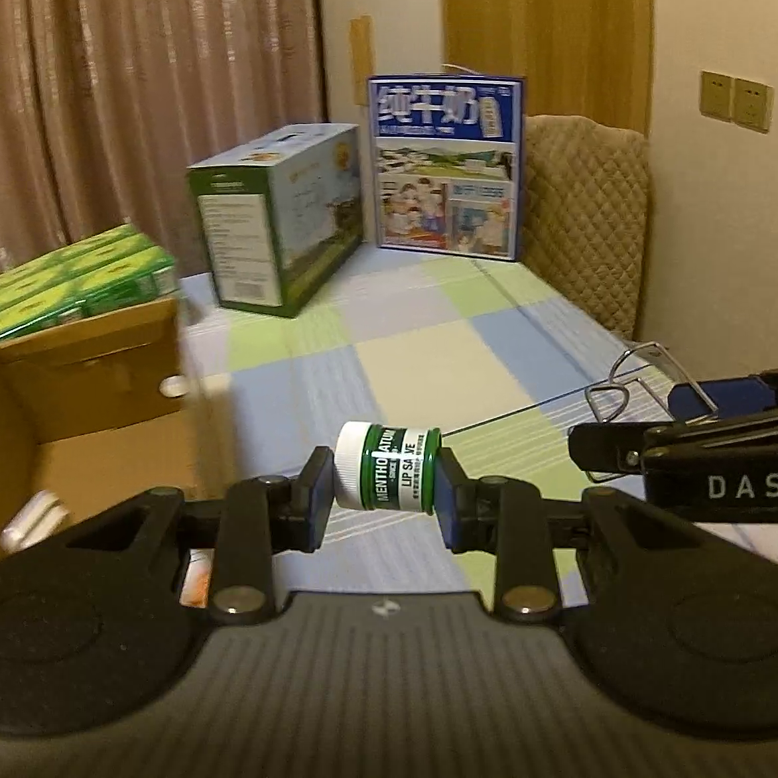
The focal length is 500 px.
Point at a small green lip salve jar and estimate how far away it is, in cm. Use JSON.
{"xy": [387, 477], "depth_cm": 13.4}
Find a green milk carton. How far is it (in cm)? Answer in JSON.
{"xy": [280, 221], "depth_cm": 57.2}
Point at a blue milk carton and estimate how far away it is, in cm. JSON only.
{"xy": [449, 168], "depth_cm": 70.2}
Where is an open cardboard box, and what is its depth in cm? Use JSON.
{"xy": [67, 407], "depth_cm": 43.0}
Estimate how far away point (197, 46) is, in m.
1.232
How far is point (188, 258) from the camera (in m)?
1.565
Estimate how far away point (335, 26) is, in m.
1.183
